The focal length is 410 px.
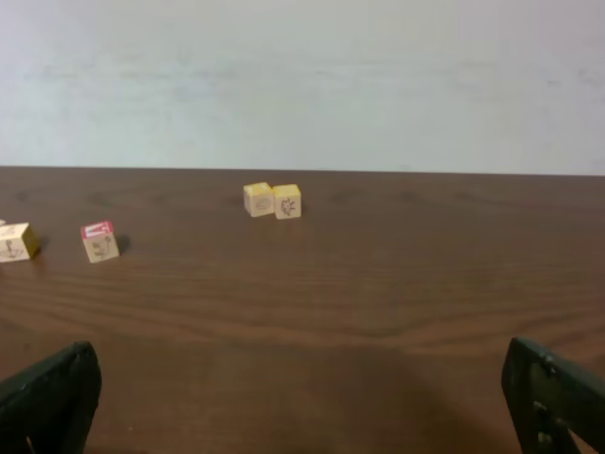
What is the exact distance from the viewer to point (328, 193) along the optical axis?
0.54m

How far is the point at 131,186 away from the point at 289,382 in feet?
1.31

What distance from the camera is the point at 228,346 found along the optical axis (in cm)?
31.9

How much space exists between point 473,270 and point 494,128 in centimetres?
24.9

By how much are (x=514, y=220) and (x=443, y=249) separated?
4.60 inches

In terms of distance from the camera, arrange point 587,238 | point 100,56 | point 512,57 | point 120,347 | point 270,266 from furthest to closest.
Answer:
1. point 100,56
2. point 512,57
3. point 587,238
4. point 270,266
5. point 120,347

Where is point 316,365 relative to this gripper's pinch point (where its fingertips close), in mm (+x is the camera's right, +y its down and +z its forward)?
(13, 68, 208)

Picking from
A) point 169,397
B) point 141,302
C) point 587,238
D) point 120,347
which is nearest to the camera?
point 169,397

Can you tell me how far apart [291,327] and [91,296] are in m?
0.19

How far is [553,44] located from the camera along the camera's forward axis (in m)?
0.50

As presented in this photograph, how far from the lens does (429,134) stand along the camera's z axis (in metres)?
0.56

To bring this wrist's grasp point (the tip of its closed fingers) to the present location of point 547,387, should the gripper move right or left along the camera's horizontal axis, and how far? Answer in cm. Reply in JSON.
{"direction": "right", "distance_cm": 5.0}

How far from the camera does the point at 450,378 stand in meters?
0.29

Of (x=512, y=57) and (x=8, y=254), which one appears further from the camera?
(x=512, y=57)

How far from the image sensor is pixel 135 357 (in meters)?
0.31

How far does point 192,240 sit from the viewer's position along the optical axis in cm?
44.9

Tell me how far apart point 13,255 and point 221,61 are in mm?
335

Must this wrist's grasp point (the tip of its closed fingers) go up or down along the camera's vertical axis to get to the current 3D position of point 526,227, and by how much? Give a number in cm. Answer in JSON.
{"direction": "up", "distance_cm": 3.4}

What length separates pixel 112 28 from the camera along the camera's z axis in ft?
1.72

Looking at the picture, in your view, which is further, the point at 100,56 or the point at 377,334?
the point at 100,56

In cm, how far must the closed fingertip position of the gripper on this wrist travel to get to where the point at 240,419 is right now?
19.7

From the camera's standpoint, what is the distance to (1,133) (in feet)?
2.03

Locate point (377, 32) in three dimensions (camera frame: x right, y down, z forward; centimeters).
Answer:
(9.2, -23.8, 49.9)

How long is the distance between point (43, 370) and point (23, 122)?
0.68 m

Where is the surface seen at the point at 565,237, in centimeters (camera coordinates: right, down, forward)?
(28.5, 1.2, 44.8)

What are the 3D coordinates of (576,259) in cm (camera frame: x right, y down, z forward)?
(27.5, 3.2, 41.3)

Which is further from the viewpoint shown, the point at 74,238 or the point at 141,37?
the point at 141,37
